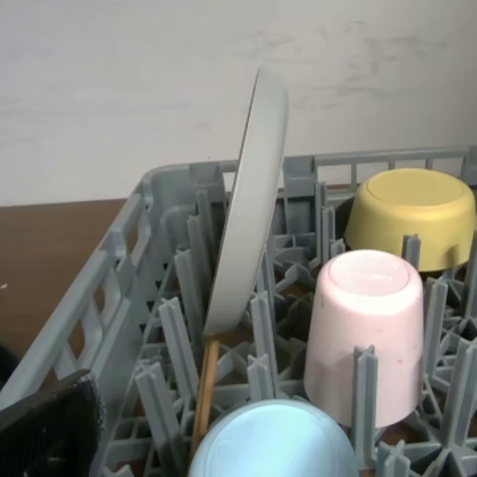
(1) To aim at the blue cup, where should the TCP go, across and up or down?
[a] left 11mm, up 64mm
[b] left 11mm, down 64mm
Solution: b
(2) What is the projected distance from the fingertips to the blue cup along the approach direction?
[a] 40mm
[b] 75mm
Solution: a
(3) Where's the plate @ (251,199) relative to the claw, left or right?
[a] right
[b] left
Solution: b
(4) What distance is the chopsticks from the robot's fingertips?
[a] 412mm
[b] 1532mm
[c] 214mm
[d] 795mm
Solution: c
